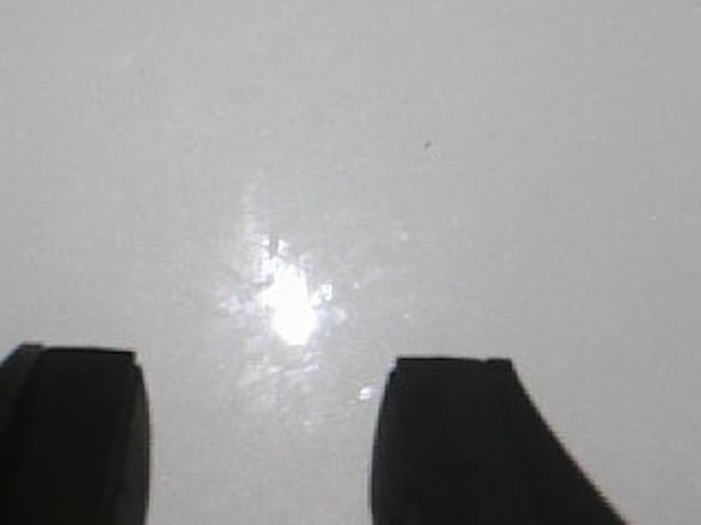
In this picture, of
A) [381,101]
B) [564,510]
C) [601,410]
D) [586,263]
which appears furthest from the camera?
[381,101]

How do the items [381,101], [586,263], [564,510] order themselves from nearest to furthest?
[564,510]
[586,263]
[381,101]

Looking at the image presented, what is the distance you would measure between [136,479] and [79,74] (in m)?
0.546

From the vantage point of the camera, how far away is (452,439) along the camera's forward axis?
10.3 cm

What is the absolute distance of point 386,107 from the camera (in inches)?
22.89

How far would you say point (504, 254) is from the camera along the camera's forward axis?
53.3cm

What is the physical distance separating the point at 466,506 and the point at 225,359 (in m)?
0.438

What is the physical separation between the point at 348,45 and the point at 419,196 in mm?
108

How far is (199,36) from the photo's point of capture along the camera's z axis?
621 mm

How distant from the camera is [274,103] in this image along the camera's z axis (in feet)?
1.943

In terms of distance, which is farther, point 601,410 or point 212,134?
point 212,134

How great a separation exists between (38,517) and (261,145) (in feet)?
1.628

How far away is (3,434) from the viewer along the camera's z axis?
96mm

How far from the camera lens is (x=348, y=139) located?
575mm

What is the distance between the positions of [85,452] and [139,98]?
526 millimetres

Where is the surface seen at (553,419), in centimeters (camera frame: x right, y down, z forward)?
(8.8, 6.8, 49.4)

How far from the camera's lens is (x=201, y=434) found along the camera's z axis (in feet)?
1.668

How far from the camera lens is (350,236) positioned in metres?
0.548

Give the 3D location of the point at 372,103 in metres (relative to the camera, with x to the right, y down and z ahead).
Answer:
(0.012, -0.086, 0.584)

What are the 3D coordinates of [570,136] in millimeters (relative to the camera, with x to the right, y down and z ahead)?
(111, -64, 559)

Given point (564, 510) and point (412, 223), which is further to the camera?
point (412, 223)

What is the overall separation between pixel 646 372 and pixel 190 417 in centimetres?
20.6

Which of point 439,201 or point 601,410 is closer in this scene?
point 601,410
